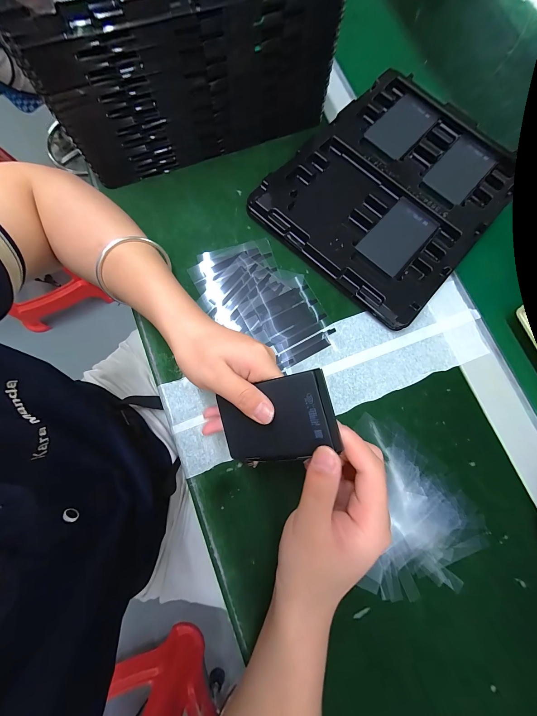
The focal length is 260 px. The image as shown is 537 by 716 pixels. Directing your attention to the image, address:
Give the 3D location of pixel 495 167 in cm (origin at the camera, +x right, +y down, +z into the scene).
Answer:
(26.9, -22.6, 30.8)

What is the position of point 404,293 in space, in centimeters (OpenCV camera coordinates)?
(13.9, -6.6, 26.5)

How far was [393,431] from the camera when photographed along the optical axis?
0.850 feet

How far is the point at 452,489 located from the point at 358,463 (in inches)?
6.37

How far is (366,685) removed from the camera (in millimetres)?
213

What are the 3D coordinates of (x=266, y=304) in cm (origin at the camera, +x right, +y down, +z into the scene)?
(-0.2, -5.7, 28.0)

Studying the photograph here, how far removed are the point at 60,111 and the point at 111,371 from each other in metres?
0.35

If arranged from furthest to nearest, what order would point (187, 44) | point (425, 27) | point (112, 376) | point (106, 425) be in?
point (425, 27) → point (112, 376) → point (106, 425) → point (187, 44)

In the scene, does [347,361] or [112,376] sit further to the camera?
[112,376]

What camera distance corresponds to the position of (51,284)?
2.790 feet

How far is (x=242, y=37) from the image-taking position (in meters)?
0.22

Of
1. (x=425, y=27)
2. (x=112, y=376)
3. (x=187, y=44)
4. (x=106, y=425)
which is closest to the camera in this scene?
(x=187, y=44)

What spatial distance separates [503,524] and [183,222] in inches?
17.51

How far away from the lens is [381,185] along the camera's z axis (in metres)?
0.30

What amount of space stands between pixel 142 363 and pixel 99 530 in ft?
0.94

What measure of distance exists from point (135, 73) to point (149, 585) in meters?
0.65

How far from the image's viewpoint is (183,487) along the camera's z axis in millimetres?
454

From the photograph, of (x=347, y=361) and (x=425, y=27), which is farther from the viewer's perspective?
(x=425, y=27)

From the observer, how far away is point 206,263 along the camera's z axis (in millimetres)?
287

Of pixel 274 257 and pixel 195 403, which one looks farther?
pixel 274 257

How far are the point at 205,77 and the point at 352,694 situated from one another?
0.54 metres

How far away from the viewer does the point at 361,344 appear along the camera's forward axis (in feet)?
0.91

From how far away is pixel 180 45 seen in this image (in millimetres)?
210
